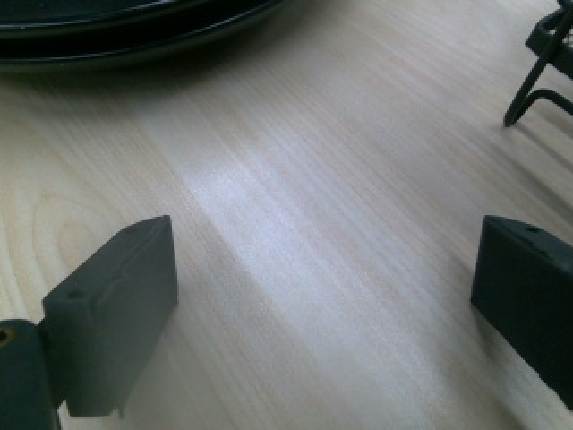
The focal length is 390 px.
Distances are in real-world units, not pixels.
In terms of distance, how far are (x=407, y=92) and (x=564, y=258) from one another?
3.40 inches

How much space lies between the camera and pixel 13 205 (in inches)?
4.60

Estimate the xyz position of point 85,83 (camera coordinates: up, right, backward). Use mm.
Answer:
(48, -73, -141)

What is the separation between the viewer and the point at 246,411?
8.9 centimetres

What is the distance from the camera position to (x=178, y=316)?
0.099 metres

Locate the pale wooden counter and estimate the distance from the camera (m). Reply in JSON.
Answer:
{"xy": [289, 180], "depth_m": 0.119}

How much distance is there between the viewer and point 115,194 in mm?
118

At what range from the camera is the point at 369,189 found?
11.7 centimetres

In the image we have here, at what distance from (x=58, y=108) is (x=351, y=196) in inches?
4.17

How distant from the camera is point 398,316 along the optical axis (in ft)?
0.323

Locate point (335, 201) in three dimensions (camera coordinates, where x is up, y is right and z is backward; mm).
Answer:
(4, 15, -115)

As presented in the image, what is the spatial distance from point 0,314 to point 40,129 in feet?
0.206

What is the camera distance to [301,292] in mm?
102

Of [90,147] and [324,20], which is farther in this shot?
[324,20]

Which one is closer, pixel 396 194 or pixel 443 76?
pixel 396 194

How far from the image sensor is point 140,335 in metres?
0.073

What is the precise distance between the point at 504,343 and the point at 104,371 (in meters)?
0.089

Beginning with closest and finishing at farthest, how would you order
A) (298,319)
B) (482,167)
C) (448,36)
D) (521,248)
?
(521,248) → (298,319) → (482,167) → (448,36)
